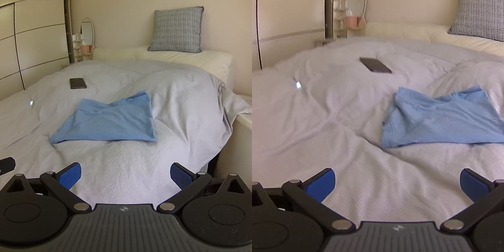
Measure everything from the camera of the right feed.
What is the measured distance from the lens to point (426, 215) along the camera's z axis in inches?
8.85

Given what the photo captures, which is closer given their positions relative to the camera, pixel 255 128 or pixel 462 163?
pixel 462 163

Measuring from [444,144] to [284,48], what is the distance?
5.384ft

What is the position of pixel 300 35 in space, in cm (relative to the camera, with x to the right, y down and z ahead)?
(-72.0, -81.0, 150.0)

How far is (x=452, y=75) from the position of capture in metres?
0.621

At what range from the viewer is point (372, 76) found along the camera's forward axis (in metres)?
0.579

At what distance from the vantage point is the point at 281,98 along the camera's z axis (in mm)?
595

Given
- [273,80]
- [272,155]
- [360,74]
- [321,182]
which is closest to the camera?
[321,182]

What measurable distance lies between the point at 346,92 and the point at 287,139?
21.2cm

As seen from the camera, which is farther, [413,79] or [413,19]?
[413,19]

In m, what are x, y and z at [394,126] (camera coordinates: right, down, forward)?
(0.036, 0.001, 0.406)

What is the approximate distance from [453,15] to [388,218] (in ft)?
3.911

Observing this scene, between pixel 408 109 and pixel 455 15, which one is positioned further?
pixel 455 15

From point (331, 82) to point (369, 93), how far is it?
13.5 cm

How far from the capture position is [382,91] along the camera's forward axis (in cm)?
53.7

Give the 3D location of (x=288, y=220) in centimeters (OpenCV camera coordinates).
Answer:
(-3.6, 3.6, 6.2)

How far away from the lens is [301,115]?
1.607ft

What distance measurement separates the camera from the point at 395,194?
0.257 m

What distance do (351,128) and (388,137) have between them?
10.1cm

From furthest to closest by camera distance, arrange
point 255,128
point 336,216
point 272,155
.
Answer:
point 255,128 > point 272,155 > point 336,216

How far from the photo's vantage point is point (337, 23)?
5.124ft

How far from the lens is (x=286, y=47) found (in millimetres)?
1471

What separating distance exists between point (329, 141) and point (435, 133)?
211 mm
